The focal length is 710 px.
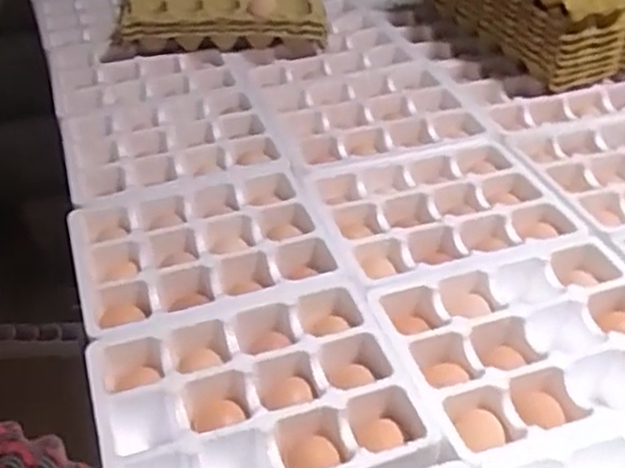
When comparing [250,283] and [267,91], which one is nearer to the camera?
[250,283]

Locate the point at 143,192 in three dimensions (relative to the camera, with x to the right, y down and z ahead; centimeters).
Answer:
(-18.6, -4.6, 77.3)

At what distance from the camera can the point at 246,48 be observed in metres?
1.039

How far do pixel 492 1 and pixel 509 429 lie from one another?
67.0 cm

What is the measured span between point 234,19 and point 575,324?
0.628 metres

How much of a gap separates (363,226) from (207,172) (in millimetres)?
186

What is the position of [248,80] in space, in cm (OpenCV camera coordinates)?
(-8.8, -21.2, 97.5)

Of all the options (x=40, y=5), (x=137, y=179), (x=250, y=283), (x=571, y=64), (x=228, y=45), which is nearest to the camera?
(x=250, y=283)

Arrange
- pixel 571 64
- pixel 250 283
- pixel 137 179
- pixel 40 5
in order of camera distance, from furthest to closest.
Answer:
pixel 40 5 → pixel 571 64 → pixel 137 179 → pixel 250 283

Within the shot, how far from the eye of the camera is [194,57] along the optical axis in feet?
3.413

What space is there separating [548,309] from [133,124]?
0.538 metres

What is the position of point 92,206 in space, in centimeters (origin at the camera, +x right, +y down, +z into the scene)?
(-23.6, -2.9, 75.3)

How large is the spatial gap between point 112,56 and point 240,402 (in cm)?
66.4

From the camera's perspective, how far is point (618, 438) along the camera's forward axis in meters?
0.546

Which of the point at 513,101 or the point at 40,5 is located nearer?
the point at 513,101

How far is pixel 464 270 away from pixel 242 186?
257mm

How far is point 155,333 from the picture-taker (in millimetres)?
613

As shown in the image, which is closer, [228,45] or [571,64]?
[571,64]

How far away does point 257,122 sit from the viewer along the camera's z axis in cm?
88.3

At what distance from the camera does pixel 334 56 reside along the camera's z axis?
1026mm

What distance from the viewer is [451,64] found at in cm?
102.7

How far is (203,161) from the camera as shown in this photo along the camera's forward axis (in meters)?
0.823

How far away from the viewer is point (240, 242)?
29.04 inches
